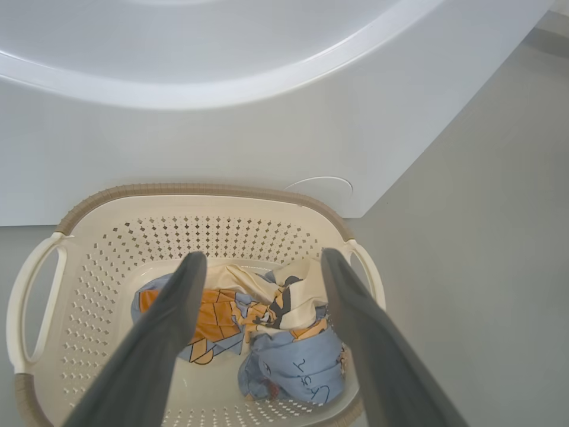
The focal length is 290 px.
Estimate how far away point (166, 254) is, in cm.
35.5
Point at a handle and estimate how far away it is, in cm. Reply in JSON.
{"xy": [20, 359], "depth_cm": 18.8}
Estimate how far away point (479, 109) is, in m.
0.695
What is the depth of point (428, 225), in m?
0.480
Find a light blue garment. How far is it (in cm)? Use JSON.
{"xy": [297, 365], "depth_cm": 24.5}
